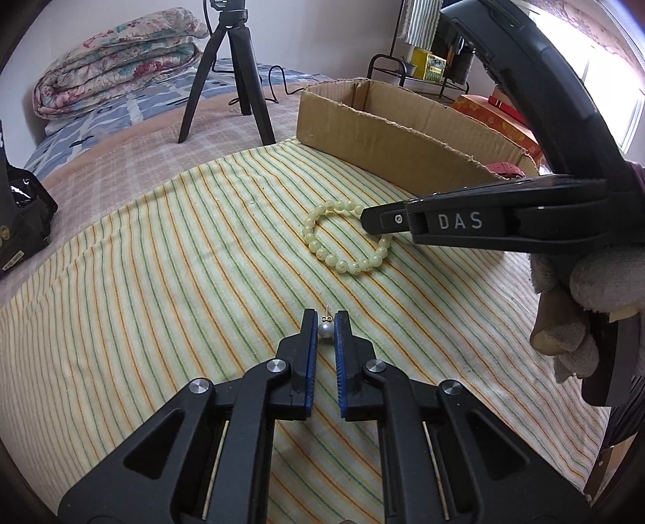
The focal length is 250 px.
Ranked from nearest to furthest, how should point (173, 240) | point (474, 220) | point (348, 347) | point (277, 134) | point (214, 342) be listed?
1. point (474, 220)
2. point (348, 347)
3. point (214, 342)
4. point (173, 240)
5. point (277, 134)

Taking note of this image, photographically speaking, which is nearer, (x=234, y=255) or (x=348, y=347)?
(x=348, y=347)

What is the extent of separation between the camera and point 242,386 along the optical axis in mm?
66

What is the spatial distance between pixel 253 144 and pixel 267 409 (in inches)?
10.56

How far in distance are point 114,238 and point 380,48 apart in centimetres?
246.3

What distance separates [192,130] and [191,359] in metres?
0.299

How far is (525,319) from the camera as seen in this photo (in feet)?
0.471

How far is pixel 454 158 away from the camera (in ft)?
0.539

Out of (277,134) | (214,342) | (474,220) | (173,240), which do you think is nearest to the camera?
(474,220)

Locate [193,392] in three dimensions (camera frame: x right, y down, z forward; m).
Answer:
(-0.041, 0.043, 0.060)

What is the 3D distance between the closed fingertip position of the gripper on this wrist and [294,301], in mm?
19

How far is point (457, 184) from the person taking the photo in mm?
180

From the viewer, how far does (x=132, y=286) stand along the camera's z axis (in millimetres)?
124

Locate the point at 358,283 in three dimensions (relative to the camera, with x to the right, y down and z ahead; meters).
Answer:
(0.021, 0.018, 0.150)

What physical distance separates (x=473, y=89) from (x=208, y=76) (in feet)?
9.899

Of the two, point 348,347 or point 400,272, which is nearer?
point 348,347

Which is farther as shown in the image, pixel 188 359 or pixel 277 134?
pixel 277 134

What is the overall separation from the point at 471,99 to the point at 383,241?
67.11 inches

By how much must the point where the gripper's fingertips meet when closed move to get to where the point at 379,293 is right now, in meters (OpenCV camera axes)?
(0.034, -0.011, 0.016)

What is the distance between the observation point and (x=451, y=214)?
3.13 inches

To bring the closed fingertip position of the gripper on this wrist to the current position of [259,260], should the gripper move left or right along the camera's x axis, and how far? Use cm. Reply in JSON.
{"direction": "left", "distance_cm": 4.0}

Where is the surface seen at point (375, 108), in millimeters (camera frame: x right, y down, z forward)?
(78, -223, 329)

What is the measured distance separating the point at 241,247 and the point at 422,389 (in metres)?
0.132

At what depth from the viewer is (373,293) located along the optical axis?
0.480 ft

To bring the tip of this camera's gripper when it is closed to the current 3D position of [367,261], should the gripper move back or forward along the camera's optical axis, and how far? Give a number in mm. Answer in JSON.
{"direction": "forward", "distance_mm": 29}

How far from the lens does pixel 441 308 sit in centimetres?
14.4

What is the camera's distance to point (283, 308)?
133 millimetres
